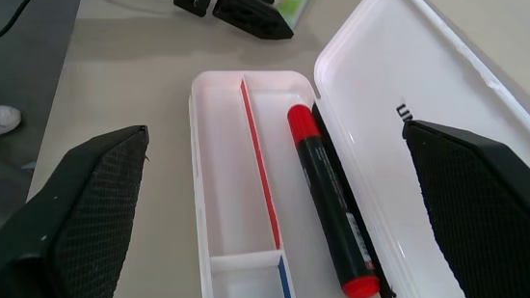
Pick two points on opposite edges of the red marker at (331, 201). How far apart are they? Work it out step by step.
Actual span ≈ 1.6 cm
Edge pixels: (316, 207), (344, 197)
Span in the image = √((344 - 316)² + (207 - 197)²) = 30 px
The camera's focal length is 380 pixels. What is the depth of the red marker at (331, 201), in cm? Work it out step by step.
Depth = focal length × actual span / span in the image = 380 × 1.6 / 30 = 20.3 cm
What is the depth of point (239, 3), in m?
0.31
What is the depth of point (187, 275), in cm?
19.1
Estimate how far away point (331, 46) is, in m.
0.26
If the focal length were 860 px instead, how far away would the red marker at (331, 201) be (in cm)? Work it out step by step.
Depth = focal length × actual span / span in the image = 860 × 1.6 / 30 = 45.9 cm
